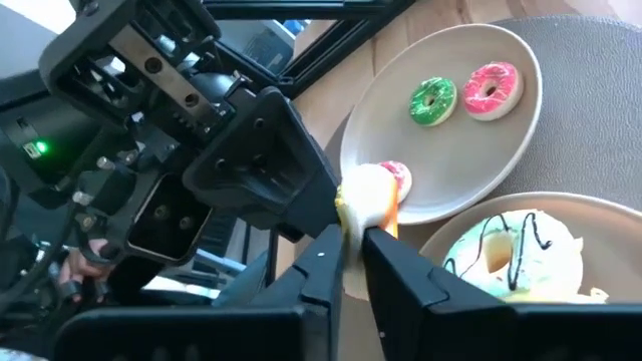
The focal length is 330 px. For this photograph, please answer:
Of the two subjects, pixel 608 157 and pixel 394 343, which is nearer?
pixel 394 343

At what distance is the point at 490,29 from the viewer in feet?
0.965

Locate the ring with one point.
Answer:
[358, 217]

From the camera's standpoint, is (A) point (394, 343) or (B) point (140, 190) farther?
(B) point (140, 190)

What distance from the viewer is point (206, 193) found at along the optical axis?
15.2 cm

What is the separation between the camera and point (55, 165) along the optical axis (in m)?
0.173

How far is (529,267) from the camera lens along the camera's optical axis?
0.172 metres

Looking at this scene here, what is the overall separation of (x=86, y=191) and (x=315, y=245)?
0.143 meters

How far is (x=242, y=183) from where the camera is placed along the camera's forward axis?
0.504 feet

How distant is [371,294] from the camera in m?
0.096

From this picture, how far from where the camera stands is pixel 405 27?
0.435 m

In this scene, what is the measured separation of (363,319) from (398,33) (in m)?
0.365

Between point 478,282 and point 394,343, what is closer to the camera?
point 394,343

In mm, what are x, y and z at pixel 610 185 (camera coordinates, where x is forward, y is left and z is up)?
(207, -183, -1)

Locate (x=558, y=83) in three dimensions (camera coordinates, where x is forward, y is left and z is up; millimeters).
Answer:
(256, -185, 79)

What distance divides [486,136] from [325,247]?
0.246 meters

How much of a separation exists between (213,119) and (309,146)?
0.149 ft

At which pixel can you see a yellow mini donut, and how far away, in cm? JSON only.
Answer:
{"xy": [366, 193], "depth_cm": 11.6}

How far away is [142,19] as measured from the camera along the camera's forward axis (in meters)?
0.121
